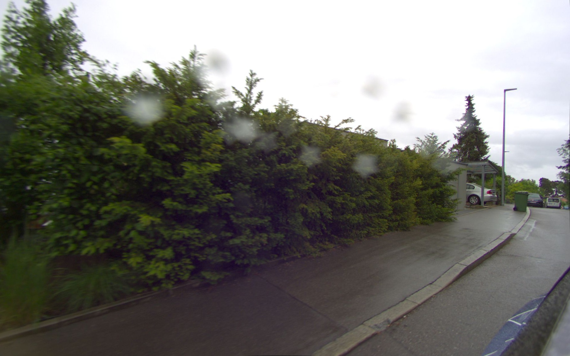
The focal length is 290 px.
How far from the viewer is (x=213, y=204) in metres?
3.58

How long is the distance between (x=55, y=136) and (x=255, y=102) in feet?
8.48

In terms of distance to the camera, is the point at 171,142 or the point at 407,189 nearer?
the point at 171,142

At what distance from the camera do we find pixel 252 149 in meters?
4.13

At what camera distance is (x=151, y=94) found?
12.7 feet

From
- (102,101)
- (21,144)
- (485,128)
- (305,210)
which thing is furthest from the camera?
(485,128)

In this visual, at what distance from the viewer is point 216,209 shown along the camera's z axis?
12.8ft

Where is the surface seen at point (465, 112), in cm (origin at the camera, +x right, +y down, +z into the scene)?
(1532, -498, 2452)

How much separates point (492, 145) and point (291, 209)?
26028 millimetres

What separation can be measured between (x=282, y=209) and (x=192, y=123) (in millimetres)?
2105

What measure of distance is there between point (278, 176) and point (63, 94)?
8.86 feet

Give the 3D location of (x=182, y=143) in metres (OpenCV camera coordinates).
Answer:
(-1.23, -0.38, 3.67)

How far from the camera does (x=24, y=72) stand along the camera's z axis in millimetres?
3615

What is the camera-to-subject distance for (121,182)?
345 cm

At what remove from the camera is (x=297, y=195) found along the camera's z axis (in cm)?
501

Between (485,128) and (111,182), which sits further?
(485,128)

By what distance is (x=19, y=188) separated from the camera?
350 centimetres

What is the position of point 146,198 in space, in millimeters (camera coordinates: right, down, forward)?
(-1687, 291, 3682)

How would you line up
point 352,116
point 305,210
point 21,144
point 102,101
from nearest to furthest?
point 102,101 → point 21,144 → point 305,210 → point 352,116

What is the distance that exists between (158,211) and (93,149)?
36.5 inches

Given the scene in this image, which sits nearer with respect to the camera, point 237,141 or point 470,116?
point 237,141

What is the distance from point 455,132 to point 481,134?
196 cm

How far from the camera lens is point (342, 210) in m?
6.03
